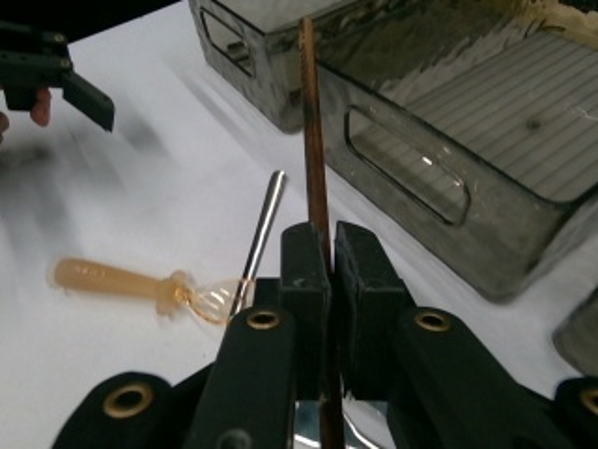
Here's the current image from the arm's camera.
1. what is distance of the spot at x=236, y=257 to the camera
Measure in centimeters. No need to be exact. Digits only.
24
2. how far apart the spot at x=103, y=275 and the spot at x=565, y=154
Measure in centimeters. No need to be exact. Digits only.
29
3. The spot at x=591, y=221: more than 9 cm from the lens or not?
Yes.
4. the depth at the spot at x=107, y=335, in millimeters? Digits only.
215
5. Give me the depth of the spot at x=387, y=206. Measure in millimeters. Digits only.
238
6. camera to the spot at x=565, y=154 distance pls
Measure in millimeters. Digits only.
261
